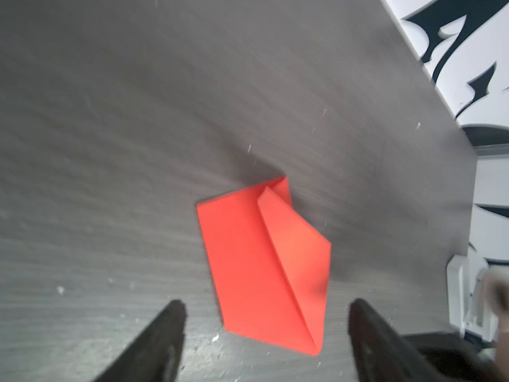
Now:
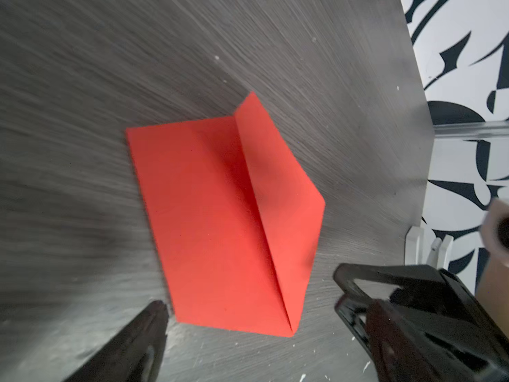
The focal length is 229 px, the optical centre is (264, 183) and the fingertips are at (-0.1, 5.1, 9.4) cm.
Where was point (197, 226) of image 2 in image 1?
[238, 262]
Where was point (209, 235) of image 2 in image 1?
[246, 269]
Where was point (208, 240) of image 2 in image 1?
[245, 272]
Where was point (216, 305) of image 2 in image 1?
[251, 320]
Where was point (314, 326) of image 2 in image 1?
[339, 349]
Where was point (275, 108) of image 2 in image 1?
[294, 170]
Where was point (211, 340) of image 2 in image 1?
[249, 347]
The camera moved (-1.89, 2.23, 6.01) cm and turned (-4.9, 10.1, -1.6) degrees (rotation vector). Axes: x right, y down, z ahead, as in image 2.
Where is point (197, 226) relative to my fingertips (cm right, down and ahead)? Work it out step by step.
Same point in image 1: (238, 262)
Lens distortion: small, but non-square pixels can throw off triangulation
Depth by eye ≈ 13.4 cm
Right of the camera = (x - centre x) · depth / focal length = (197 - 264) · 13.4 / 229 = -3.9 cm
Down from the camera = (y - centre y) · depth / focal length = (226 - 183) · 13.4 / 229 = 2.5 cm
From the fingertips = (right, down, depth) - fingertips = (-3.9, 2.5, 13.4) - (-0.1, 5.1, 9.4) = (-3.8, -2.6, 4.0) cm
If I closed now, would that point be between the fingertips? no
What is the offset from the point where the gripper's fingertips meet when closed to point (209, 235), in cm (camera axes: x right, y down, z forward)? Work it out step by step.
Same point in image 1: (246, 269)
Lens distortion: small, but non-square pixels can throw off triangulation
Depth by eye ≈ 13.8 cm
Right of the camera ≈ -3.3 cm
Down from the camera ≈ 2.9 cm
From the fingertips = (right, down, depth) - fingertips = (-3.3, 2.9, 13.8) - (-0.1, 5.1, 9.4) = (-3.2, -2.2, 4.4) cm
If I closed now, would that point be between the fingertips? no
